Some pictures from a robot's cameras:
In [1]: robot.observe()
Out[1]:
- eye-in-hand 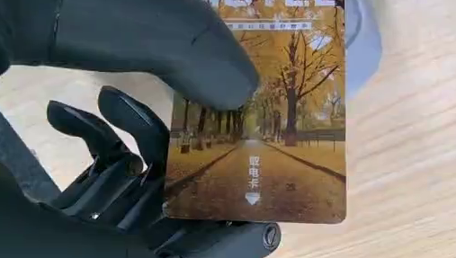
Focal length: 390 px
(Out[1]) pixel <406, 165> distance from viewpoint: 7.9 in
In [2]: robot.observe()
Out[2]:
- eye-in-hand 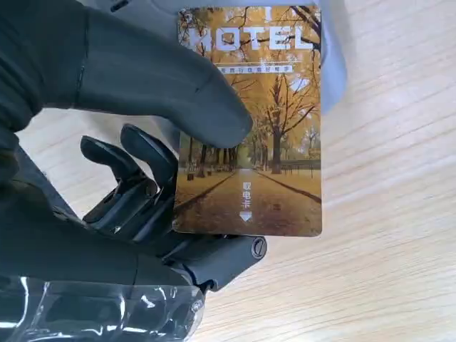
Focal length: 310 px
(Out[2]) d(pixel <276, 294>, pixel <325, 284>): 1.4 in
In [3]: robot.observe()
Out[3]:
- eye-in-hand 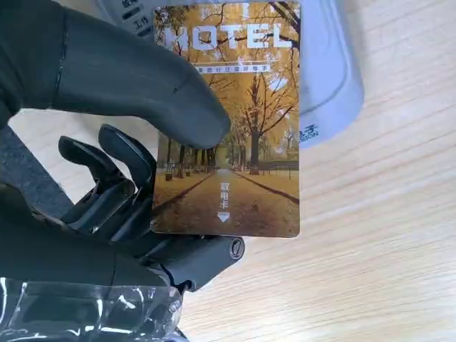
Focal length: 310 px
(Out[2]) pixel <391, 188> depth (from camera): 6.8 in
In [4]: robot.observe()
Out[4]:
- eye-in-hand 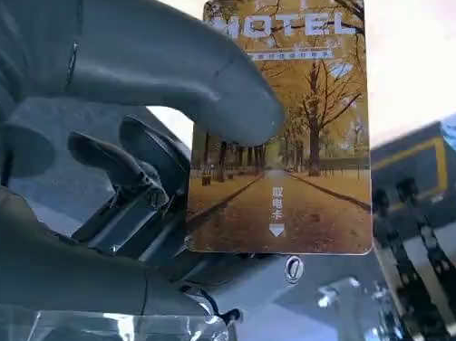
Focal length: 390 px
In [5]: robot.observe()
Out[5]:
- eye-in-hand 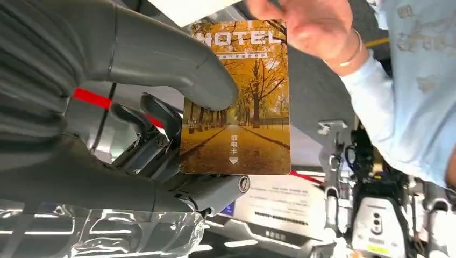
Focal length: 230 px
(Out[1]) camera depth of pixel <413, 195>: 8.2 in
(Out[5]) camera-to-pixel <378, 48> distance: 64.9 in
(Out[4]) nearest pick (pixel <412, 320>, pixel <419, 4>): pixel <419, 4>
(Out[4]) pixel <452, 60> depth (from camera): 16.0 in
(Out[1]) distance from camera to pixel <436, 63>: 7.1 in
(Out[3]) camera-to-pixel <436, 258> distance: 7.6 in
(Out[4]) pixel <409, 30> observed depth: 14.5 in
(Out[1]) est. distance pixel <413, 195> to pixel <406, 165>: 0.8 in
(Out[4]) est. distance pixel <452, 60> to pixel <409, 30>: 3.1 in
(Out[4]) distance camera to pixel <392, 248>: 85.1 in
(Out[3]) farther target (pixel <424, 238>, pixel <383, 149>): pixel <424, 238>
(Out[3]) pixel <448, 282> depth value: 8.0 in
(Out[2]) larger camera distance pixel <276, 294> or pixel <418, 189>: pixel <276, 294>
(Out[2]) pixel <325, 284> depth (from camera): 8.2 in
